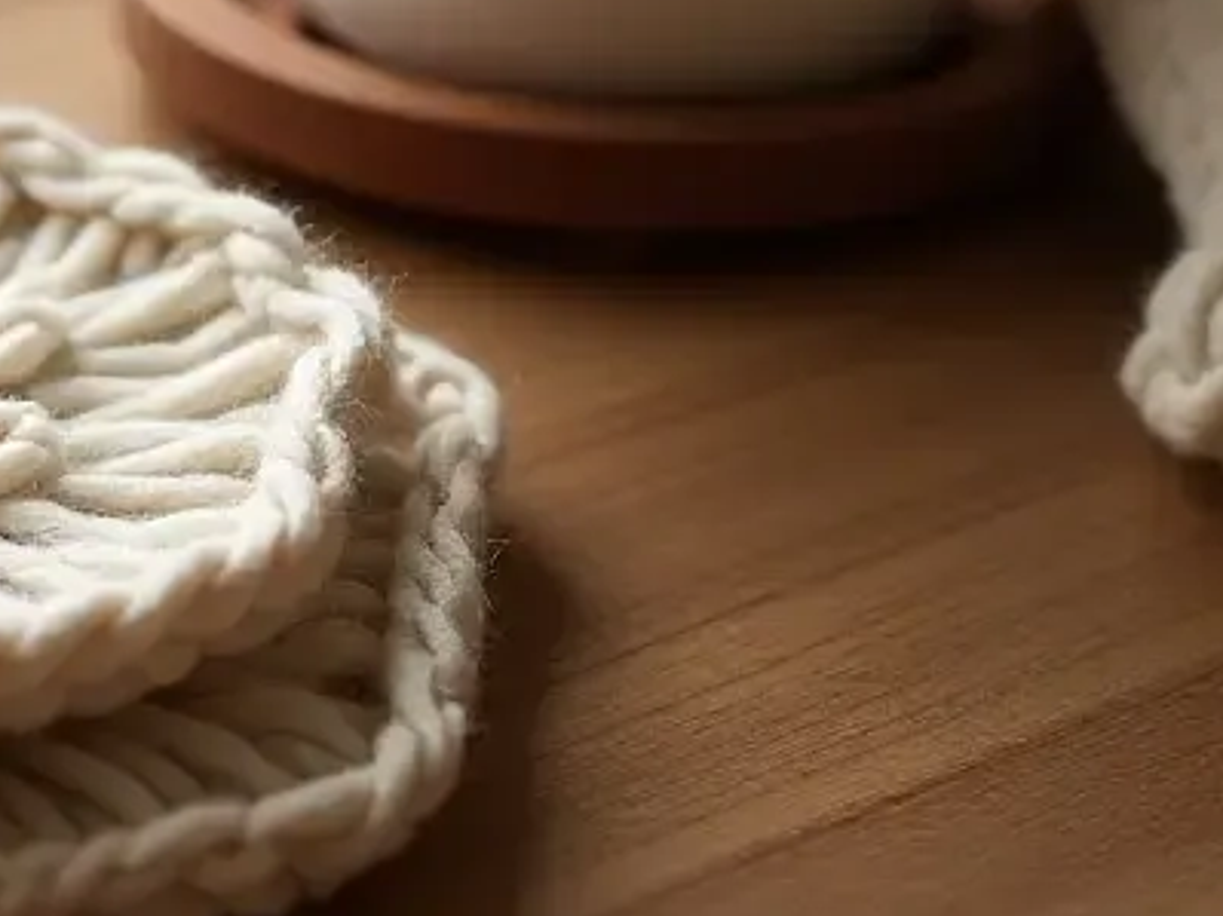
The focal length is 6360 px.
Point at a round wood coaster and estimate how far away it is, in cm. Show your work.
Location: (574, 148)
Edges: (121, 35), (1043, 139)
Size in pixels = √((1043 - 121)² + (139 - 35)²) = 928 px
Real size ≈ 9.1 cm
Distance from the camera = focal length × real size / size in pixels = 6360 × 9.1 / 928 = 62.4 cm
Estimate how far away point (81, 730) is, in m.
0.530
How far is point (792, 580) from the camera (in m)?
0.570
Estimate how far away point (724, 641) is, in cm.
56.1
